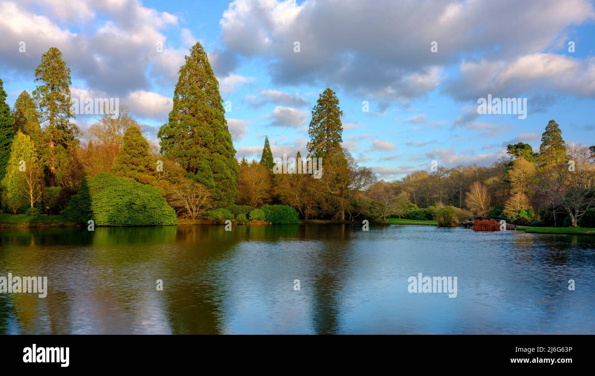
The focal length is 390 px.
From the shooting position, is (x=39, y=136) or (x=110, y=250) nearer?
(x=110, y=250)

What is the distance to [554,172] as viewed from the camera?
111 ft

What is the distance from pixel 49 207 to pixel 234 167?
59.7 ft

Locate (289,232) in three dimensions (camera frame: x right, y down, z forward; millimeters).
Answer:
(-623, 3452, 30016)

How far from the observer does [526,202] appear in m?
41.2

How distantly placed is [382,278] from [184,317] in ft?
21.0

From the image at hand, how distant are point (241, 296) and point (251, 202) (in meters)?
36.5

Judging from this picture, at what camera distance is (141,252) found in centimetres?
1688

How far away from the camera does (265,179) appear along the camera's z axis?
4716cm

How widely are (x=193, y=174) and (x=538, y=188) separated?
107 feet

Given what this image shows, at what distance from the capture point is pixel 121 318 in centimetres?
736

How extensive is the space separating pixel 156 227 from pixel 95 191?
568 centimetres

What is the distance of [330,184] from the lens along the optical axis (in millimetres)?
46406

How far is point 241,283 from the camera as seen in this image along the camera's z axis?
10.7 m

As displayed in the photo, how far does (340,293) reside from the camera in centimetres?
959

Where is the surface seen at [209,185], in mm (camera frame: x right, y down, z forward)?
(-9037, -282, 39594)

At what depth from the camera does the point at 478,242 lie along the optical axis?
23.5 m

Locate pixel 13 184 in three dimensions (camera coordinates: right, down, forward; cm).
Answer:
(-2469, -32, 3350)

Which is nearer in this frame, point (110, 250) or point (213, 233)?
point (110, 250)

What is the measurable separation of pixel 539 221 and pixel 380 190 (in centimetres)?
1992

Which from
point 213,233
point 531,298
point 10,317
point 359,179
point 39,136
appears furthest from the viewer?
point 359,179

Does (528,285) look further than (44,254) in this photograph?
No

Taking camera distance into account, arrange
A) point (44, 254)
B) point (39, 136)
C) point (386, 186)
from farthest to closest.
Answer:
point (386, 186) → point (39, 136) → point (44, 254)
